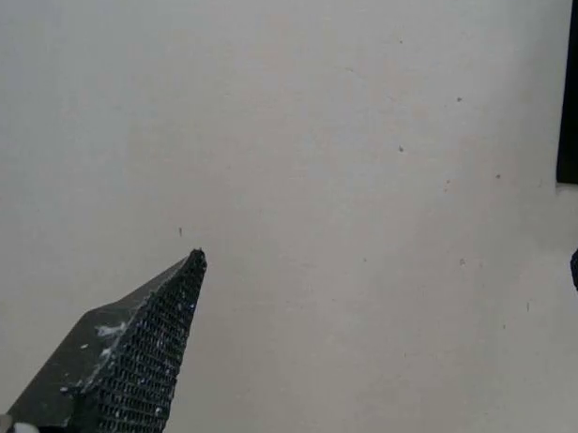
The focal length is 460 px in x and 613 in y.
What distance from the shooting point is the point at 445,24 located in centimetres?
46.2

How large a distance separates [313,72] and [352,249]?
156mm

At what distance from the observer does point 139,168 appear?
572 millimetres

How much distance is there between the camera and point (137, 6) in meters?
0.54

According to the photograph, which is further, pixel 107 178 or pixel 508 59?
pixel 107 178

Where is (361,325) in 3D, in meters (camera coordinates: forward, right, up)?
(0.541, 0.088, -0.098)

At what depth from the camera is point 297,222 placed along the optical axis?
538 millimetres

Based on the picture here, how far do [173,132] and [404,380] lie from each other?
0.35 metres

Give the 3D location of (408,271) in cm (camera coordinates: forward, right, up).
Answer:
(51.7, 13.9, -4.8)

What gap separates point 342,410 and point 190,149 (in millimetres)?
299

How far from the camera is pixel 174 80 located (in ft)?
1.78

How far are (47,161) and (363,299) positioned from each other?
0.40m

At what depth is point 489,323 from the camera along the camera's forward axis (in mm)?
505

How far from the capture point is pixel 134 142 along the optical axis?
22.34 inches

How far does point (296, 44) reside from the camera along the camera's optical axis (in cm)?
50.3

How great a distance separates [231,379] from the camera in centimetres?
59.2

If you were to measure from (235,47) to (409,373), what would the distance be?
1.143ft

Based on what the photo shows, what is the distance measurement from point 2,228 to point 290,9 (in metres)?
0.42

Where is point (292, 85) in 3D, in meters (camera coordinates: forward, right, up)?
(0.512, 0.005, 0.108)
